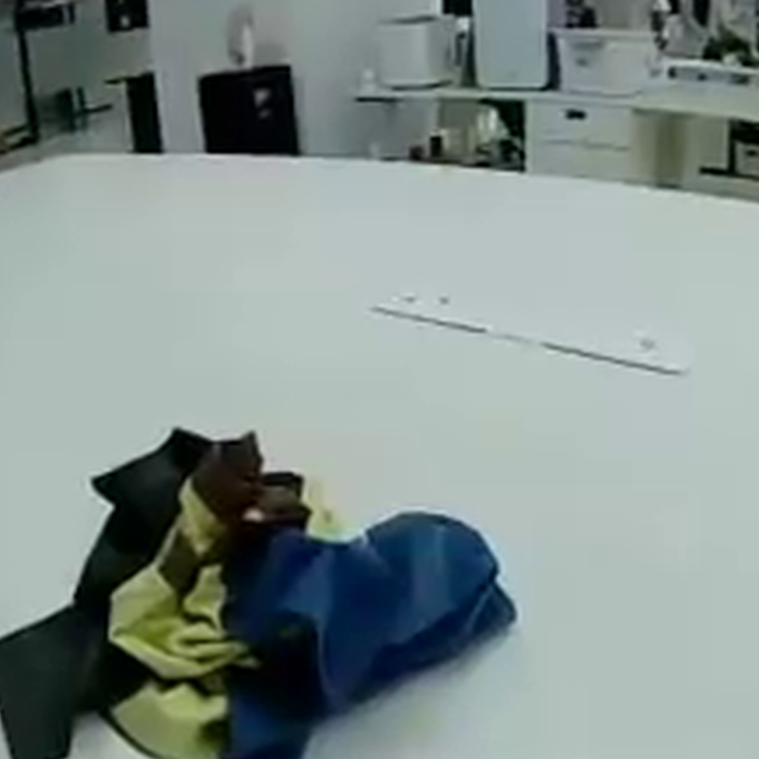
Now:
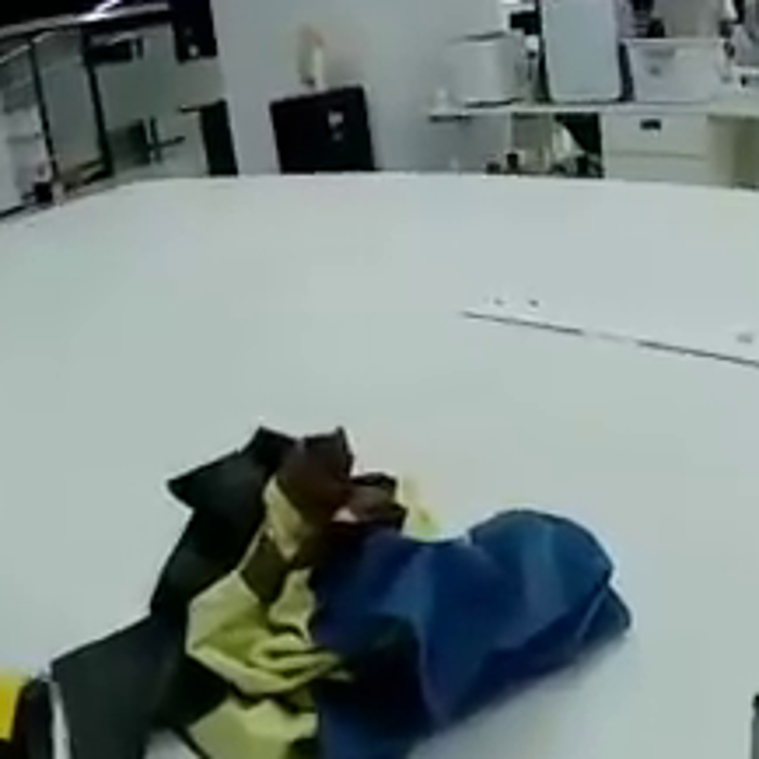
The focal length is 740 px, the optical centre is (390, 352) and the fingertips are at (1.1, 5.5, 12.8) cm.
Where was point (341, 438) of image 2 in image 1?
[251, 442]
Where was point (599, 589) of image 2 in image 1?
[485, 587]
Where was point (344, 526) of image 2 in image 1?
[252, 525]
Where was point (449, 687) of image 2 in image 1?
[344, 677]
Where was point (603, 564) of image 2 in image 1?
[489, 564]
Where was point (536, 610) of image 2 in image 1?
[423, 608]
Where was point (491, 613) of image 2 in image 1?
[383, 611]
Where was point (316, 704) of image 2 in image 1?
[226, 688]
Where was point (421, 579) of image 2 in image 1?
[321, 578]
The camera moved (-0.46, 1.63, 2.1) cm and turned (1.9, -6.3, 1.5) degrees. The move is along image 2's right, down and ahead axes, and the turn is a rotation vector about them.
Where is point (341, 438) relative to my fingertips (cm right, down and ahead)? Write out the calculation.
Match in image 1: (251, 442)
Lens distortion: small
Without the rotation = (251, 442) rotated by (-1.9, 6.3, -1.5) degrees = (336, 468)
Disparity in y = 468 - 438 = 30 px
Pixels from centre = 468 - 352 = 116 px
Depth = (focal length * move down - pixels from centre * move ahead) / disparity = (740 * 1.63 - 116 * 2.1) / 30 = (1206.2 - 243.6) / 30 = 962.6 / 30 = 32.1 cm
Right of the camera = (x - centre x) * depth / focal length = (341 - 390) * 32.1 / 740 = -2.1 cm
Down from the camera = (y - centre y) * depth / focal length = (438 - 352) * 32.1 / 740 = 3.7 cm
From the fingertips = (right, down, depth) - fingertips = (-2.1, 3.7, 32.1) - (1.1, 5.5, 12.8) = (-3.2, -1.8, 19.3) cm
Between the fingers? no
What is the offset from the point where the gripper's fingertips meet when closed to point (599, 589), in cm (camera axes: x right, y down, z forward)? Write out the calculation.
Match in image 1: (485, 587)
Lens distortion: too large to triangulate
Depth ~ 28.4 cm
Right of the camera ~ 8.6 cm
Down from the camera ~ 9.7 cm
From the fingertips = (right, down, depth) - fingertips = (8.6, 9.7, 28.4) - (1.1, 5.5, 12.8) = (7.5, 4.2, 15.6) cm
Between the fingers? no
